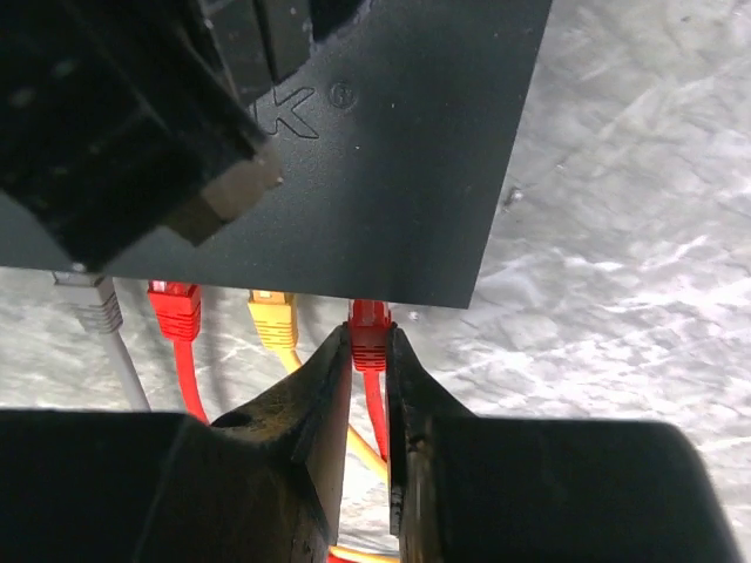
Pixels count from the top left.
How far across, left or right, is the small matte-black switch box seen at (411, 176) from the jaws? [millimetres] Count right as positive. 11
